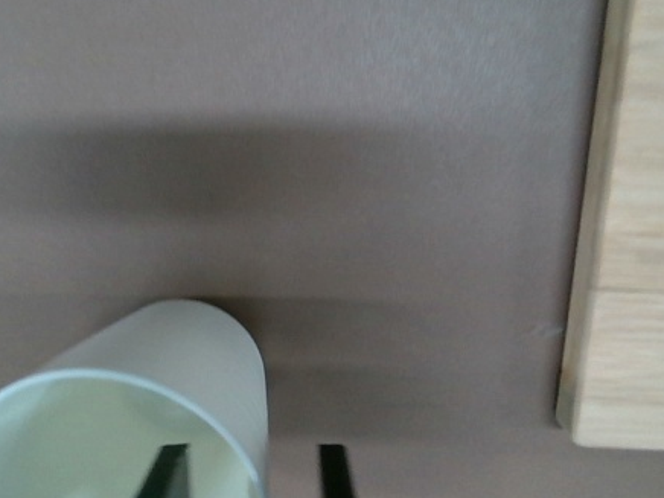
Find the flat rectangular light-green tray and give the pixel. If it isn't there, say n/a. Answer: n/a
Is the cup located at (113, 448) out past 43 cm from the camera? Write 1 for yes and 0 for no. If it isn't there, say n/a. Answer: 0
